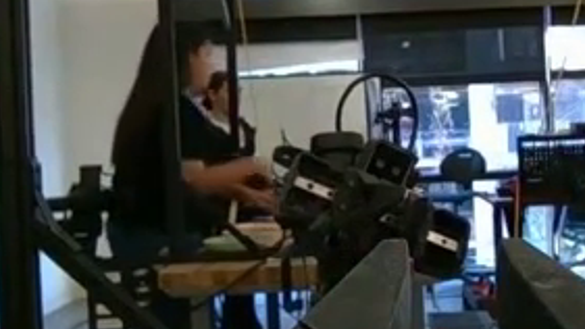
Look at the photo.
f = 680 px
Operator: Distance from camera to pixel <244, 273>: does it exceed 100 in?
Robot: No.
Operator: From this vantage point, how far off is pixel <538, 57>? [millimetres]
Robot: 3976 mm.
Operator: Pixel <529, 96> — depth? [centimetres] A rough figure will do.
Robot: 397 cm.
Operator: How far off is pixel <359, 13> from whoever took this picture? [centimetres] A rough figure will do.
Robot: 410 cm.
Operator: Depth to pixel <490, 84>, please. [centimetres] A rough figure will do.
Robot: 400 cm.
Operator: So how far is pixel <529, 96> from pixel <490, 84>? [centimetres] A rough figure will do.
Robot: 26 cm.
